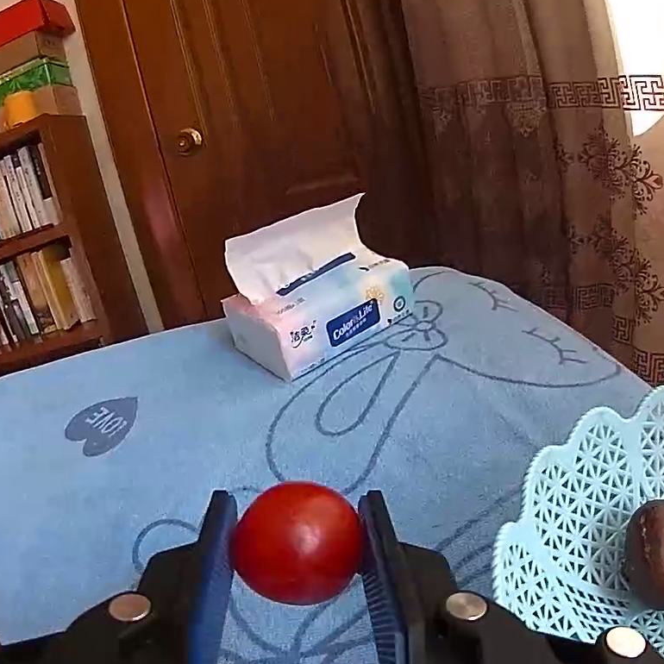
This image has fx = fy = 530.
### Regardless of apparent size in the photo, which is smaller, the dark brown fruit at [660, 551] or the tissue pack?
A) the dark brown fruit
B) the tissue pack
A)

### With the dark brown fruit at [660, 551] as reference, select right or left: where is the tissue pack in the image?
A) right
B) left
B)

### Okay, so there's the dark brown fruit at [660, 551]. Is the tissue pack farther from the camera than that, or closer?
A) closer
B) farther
B)

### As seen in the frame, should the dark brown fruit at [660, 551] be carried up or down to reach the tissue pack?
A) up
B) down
A)

